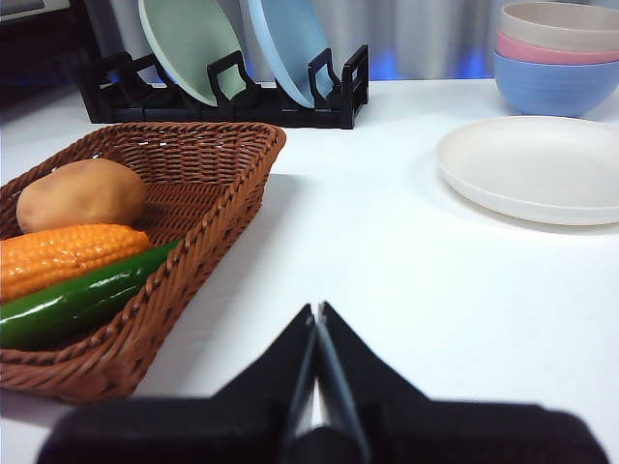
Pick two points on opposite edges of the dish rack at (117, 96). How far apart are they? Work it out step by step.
True size ≈ 40.3 cm
Edge pixels: (83, 94), (368, 86)
Size in the image = sqrt((368 - 83)^2 + (94 - 86)^2) = 285 px
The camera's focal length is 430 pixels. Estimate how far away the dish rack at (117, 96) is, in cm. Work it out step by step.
Depth = focal length * true size / size in the image = 430 * 40.3 / 285 = 60.8 cm
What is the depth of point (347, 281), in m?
0.30
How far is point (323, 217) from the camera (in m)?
0.38
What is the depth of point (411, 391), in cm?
8.3
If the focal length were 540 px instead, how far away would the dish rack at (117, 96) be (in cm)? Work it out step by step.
Depth = focal length * true size / size in the image = 540 * 40.3 / 285 = 76.4 cm
